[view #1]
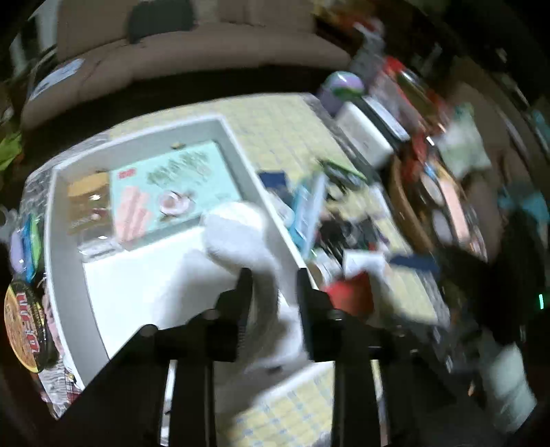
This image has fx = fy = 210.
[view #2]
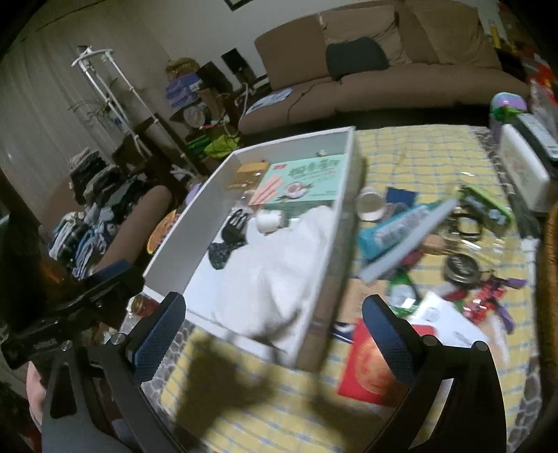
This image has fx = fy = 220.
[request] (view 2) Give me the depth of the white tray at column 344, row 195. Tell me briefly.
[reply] Depth: 264 mm.
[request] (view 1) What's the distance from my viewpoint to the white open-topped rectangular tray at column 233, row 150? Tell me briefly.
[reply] I'd estimate 303 mm.
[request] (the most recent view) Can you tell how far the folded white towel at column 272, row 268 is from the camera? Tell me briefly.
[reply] 269 mm from the camera.
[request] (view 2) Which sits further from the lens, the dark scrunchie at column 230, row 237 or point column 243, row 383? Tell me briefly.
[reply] It would be the dark scrunchie at column 230, row 237.
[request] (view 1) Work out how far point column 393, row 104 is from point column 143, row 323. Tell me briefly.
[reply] I get 719 mm.
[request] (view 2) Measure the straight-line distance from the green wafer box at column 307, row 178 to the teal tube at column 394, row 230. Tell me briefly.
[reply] I get 201 mm.
